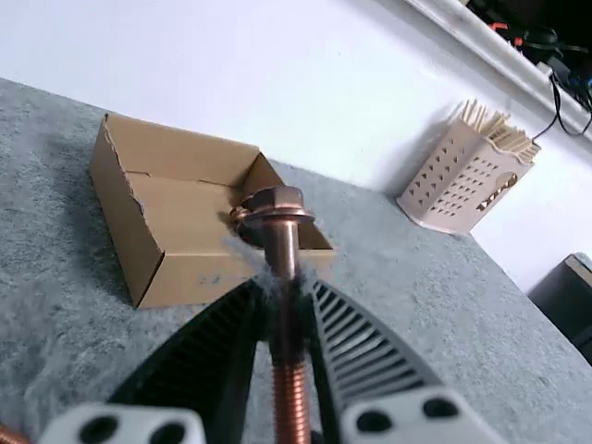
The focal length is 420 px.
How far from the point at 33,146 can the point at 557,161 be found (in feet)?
2.751

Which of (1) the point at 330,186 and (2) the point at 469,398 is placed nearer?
(2) the point at 469,398

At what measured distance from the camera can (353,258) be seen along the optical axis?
458 mm

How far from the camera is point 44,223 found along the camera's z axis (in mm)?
275

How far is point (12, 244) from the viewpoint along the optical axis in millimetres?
250

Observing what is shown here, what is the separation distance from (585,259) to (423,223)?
771 millimetres

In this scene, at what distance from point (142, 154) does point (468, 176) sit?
1.482 ft

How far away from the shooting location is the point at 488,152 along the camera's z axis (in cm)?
58.2

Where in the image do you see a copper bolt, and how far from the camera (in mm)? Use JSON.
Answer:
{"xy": [279, 242], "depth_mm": 133}

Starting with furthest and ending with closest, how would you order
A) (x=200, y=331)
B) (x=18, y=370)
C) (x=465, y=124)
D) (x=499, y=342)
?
(x=465, y=124) → (x=499, y=342) → (x=18, y=370) → (x=200, y=331)

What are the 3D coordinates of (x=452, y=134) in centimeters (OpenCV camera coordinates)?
(22.9, -12.7, 61.1)

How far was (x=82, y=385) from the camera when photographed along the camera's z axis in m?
0.208

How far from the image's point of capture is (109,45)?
0.396 metres

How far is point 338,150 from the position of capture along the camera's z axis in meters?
0.585

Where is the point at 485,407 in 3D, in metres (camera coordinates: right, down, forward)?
(0.167, 0.164, 0.369)

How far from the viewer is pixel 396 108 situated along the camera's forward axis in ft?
1.884

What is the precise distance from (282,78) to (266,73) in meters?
0.020

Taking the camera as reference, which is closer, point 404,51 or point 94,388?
point 94,388
